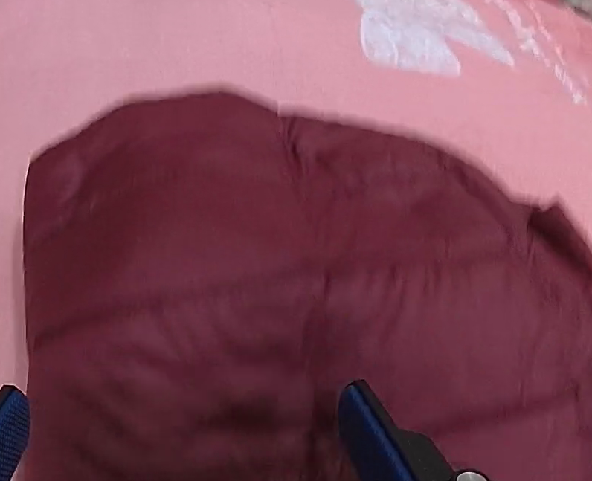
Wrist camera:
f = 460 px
[request] Let me know the depth of the surface at (507, 70). Use cm.
[reply] 44.5
[request] Let me know the depth of the surface at (458, 10). Use cm.
[reply] 53.7
[request] Let me know the depth of the surface at (368, 435). Use cm.
[reply] 9.5
[request] Let me know the depth of the surface at (104, 20). Use cm.
[reply] 36.7
[request] Let me know the depth of the surface at (370, 56). Use cm.
[reply] 39.1
